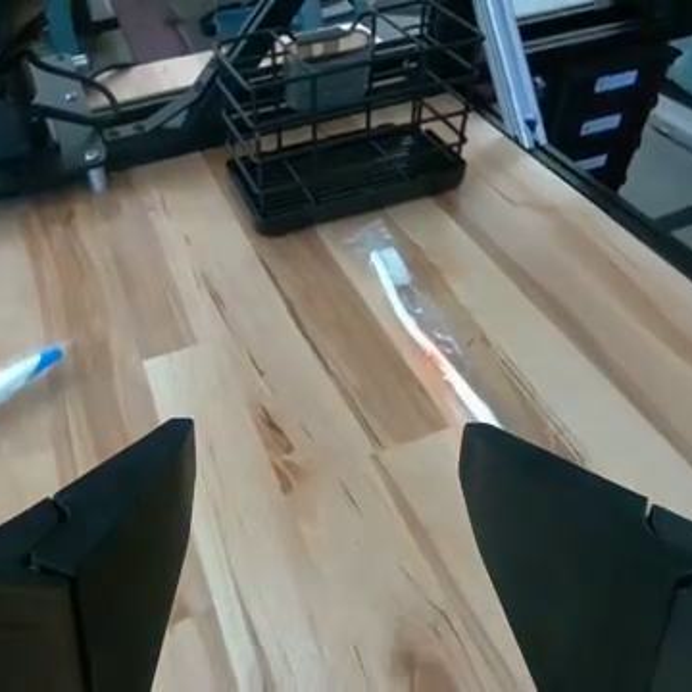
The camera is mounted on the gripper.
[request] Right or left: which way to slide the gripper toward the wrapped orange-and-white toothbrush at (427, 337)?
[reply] Right.
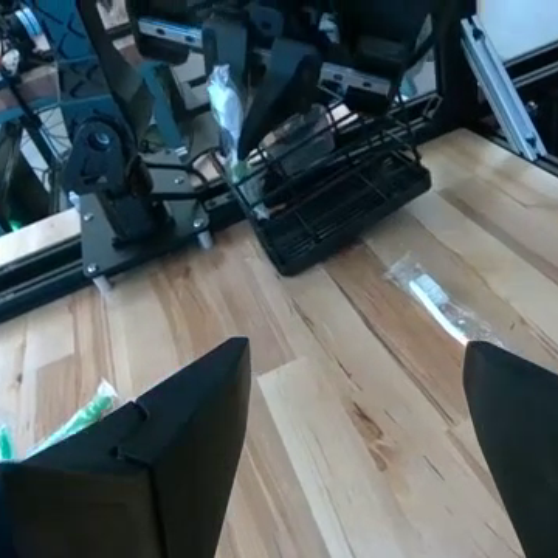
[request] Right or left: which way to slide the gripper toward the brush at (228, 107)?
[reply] Left.
